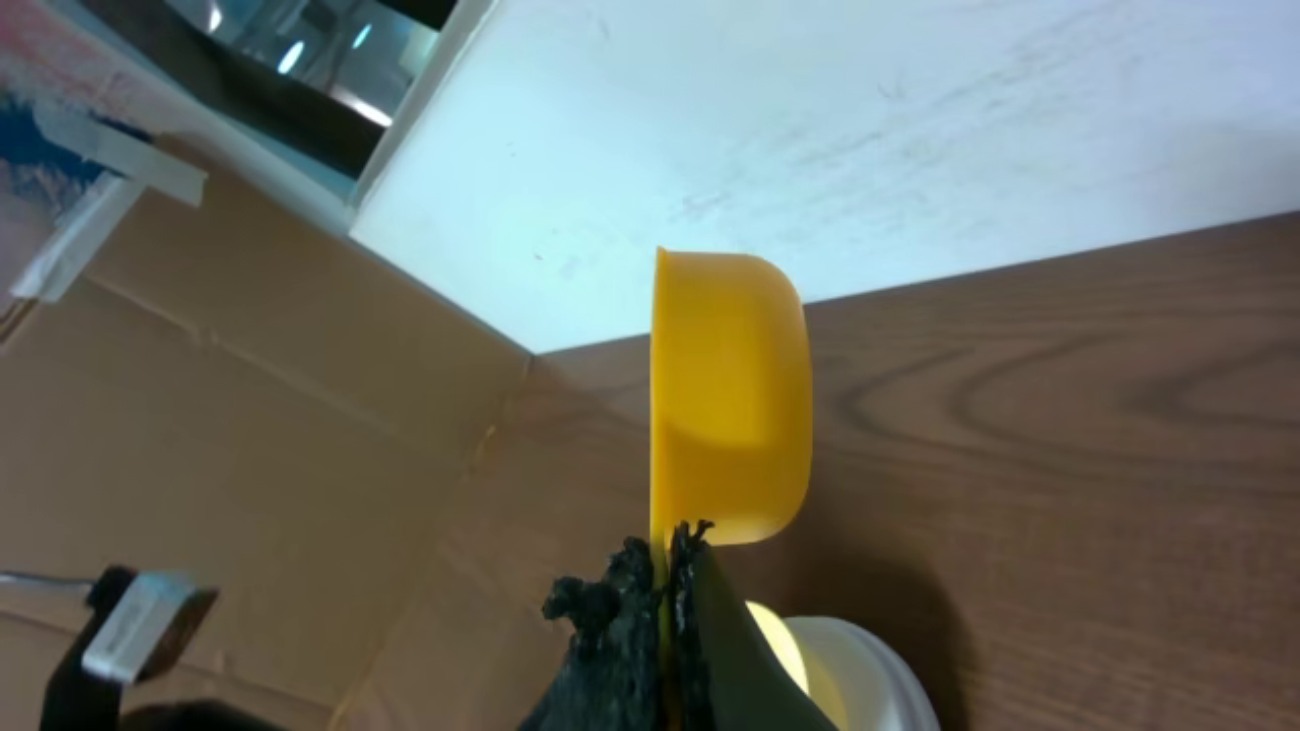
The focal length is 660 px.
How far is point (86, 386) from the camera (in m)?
0.810
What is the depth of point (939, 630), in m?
0.351
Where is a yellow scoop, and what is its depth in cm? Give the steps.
Pixel: (728, 342)
Edges: (730, 543), (733, 255)
Size in the image = sqrt((733 - 730)^2 + (543 - 255)^2) = 288 px
True size: about 5.3 cm
Distance = focal length * true size / size in the image = 660 * 5.3 / 288 = 12.1 cm
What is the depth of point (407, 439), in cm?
100.7
